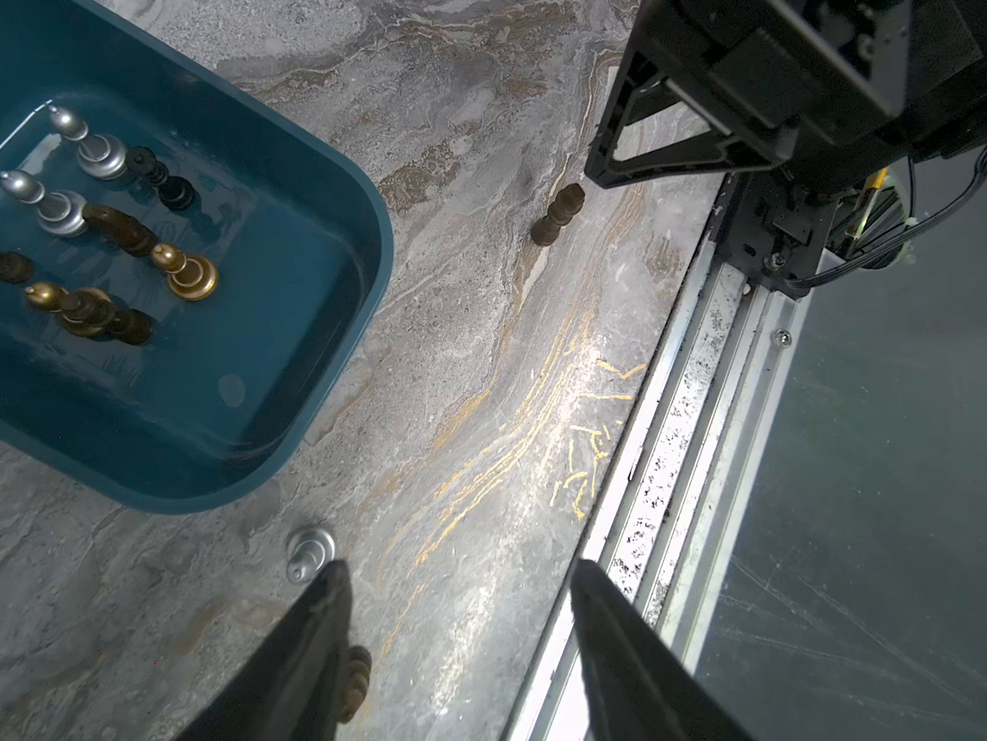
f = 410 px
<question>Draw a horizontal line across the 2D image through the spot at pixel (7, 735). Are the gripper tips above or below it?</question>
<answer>above</answer>
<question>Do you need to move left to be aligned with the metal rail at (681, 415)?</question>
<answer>no</answer>
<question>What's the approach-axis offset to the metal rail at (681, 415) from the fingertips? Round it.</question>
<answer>approximately 16 cm</answer>
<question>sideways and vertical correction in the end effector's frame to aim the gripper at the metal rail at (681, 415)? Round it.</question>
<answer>14 cm to the right, then 7 cm down</answer>
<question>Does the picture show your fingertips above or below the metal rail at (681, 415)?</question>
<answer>below</answer>
